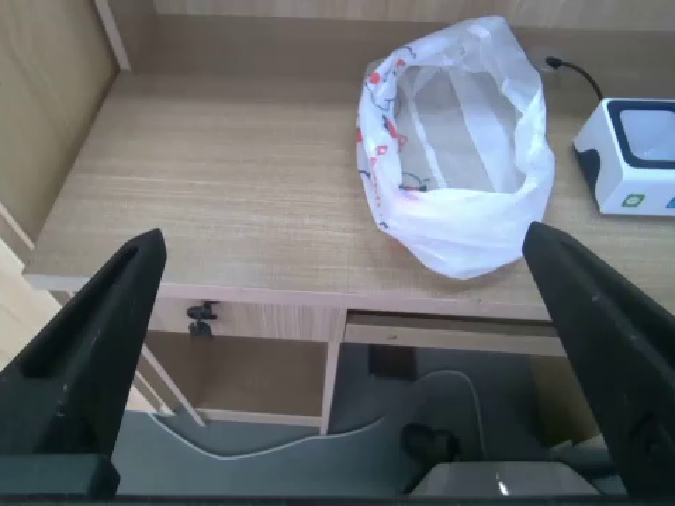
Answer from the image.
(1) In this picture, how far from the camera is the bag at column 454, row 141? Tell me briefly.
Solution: It's roughly 56 centimetres from the lens.
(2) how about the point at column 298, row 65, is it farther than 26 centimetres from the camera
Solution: yep
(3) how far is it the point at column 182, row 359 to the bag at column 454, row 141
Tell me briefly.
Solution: It's about 57 centimetres.
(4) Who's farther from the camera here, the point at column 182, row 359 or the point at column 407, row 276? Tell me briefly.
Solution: The point at column 182, row 359, it's more distant.
